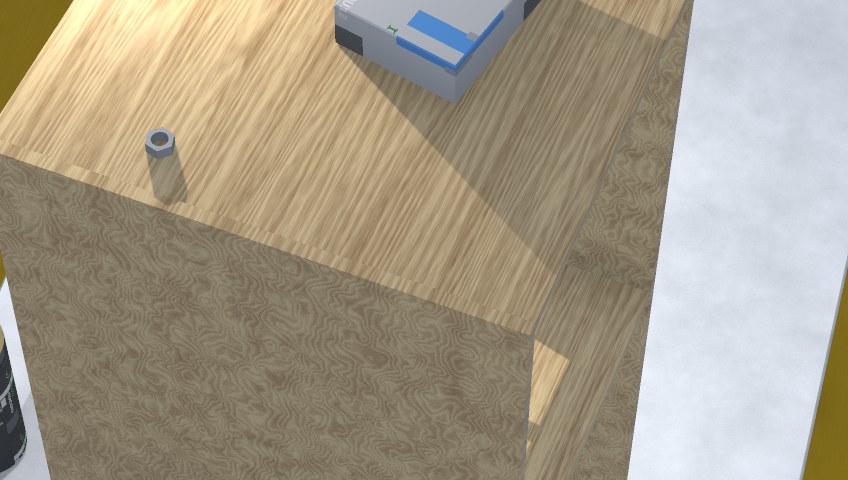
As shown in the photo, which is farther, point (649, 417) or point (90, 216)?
point (649, 417)

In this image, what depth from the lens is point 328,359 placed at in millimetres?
1258

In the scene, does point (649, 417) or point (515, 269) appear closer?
point (515, 269)

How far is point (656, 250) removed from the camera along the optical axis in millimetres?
1482

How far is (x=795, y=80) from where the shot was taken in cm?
196.9

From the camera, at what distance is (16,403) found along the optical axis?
1.726 meters

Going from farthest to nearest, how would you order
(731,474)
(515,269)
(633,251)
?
(731,474)
(633,251)
(515,269)

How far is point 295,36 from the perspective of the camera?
1.274 metres

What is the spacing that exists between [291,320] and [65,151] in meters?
0.135

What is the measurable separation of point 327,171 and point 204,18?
11.4cm

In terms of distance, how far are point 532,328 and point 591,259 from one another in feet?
1.130

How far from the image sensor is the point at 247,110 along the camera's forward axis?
1246 millimetres

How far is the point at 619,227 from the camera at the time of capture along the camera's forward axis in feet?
4.848

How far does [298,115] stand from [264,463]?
21.8 cm

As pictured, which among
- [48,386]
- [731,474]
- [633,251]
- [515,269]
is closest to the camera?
[515,269]

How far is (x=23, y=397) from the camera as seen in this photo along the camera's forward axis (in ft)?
5.902

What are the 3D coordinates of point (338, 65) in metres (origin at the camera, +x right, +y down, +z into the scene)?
(-0.042, -0.085, 1.263)

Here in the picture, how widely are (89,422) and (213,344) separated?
0.495ft

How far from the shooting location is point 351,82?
1257mm

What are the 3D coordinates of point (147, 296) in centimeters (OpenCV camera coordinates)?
(-13.7, 2.8, 128.0)

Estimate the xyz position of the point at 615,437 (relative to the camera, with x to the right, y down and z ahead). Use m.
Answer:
(0.123, 0.126, 1.656)

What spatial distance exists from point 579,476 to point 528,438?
0.860 feet

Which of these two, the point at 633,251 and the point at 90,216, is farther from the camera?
the point at 633,251
